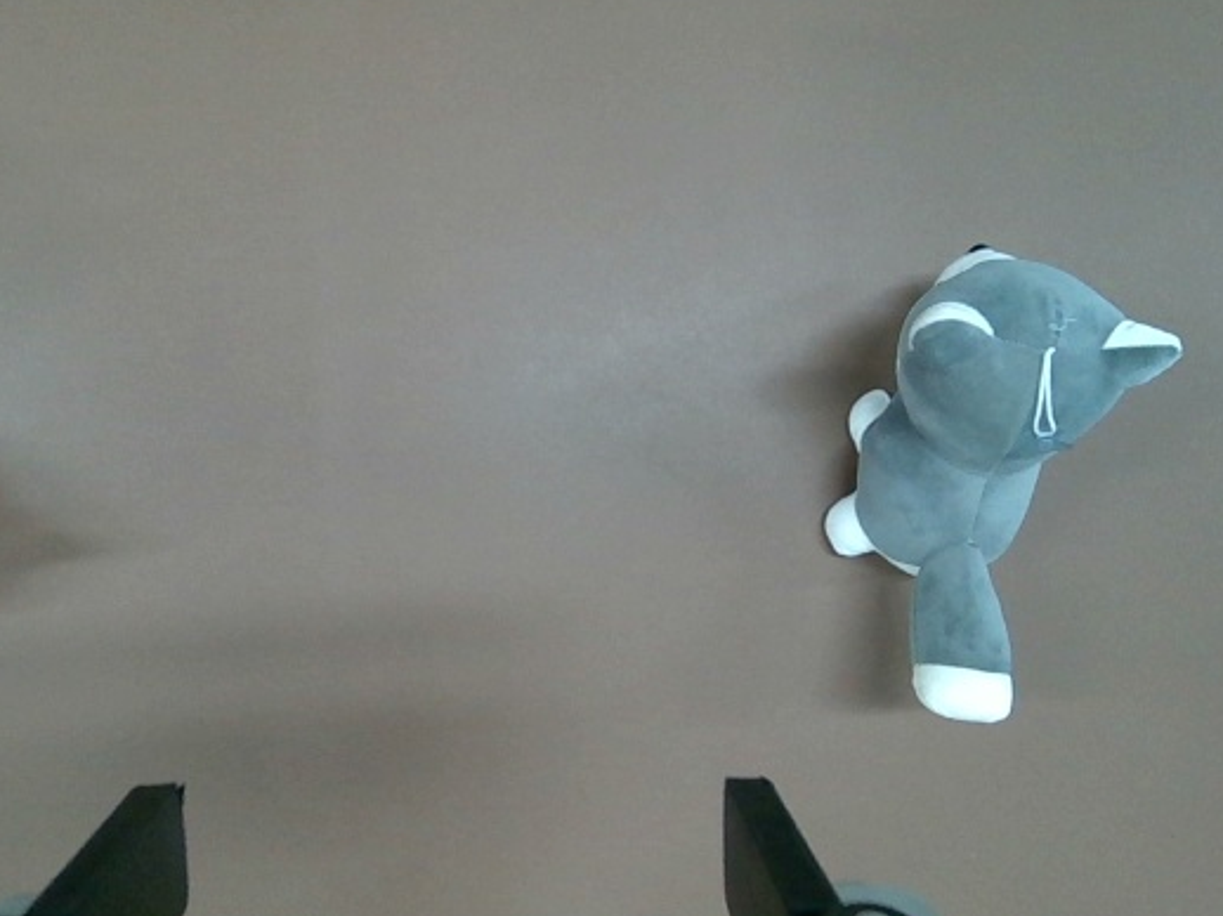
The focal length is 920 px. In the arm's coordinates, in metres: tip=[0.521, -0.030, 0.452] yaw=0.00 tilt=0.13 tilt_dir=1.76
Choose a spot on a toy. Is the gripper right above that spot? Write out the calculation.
Toy: at (1016, 355)
Going straight down, the gripper lands at: (510, 557)
Offset right in the picture ≈ 0.267 m
Offset up in the picture ≈ 0.115 m
Picture right, in the arm's axes = (cos(yaw), sin(yaw)) = (cos(0.00), sin(0.00)) = (1.000, 0.000)
Picture up, in the arm's axes = (-sin(yaw), cos(yaw)) = (0.000, 1.000)
Move = offset right × picture right + offset up × picture up = 0.267 × (1.000, 0.000) + 0.115 × (0.000, 1.000) = (0.267, 0.115) m
Goal = tip + move = (0.521, -0.030) + (0.267, 0.115) = (0.788, 0.085) m
Length of the move = √(0.267² + 0.115²) = 0.291 m
Lined up (within 0.02 m)? 0.291 ≥ 0.02, so no
